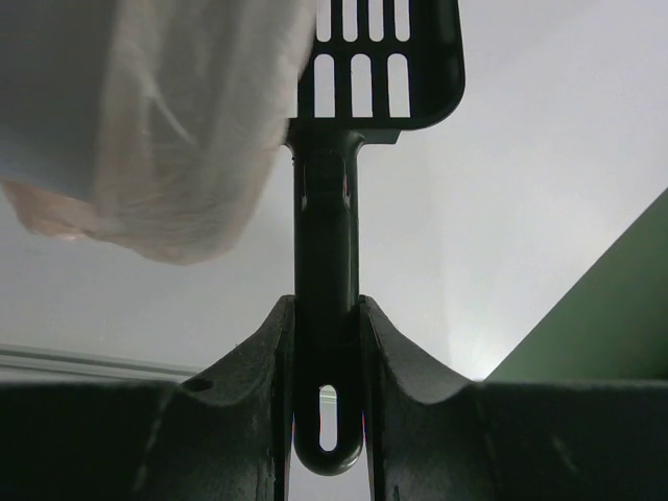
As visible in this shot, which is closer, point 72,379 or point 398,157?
point 398,157

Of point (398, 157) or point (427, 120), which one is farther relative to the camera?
point (398, 157)

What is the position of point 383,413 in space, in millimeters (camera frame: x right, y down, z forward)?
(9, 29, 73)

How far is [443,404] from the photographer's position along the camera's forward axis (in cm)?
4.4

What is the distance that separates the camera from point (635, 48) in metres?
0.476

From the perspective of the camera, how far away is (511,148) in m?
0.540

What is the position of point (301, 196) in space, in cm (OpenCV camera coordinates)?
(-1.0, -1.7, 13.1)

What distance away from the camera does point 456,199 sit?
0.579 meters

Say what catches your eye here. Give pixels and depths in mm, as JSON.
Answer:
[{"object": "scoop", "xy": [327, 210], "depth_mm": 130}]

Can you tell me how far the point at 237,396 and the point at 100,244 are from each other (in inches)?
22.20

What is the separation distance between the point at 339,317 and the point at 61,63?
9.4 cm

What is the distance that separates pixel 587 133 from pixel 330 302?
56.1cm

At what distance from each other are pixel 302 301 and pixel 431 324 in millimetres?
660

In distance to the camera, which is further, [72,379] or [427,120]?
[72,379]

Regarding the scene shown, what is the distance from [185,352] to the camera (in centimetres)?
70.1

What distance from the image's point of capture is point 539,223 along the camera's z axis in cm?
63.0

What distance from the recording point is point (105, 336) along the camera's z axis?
650 mm

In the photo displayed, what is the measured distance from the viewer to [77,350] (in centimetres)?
65.8
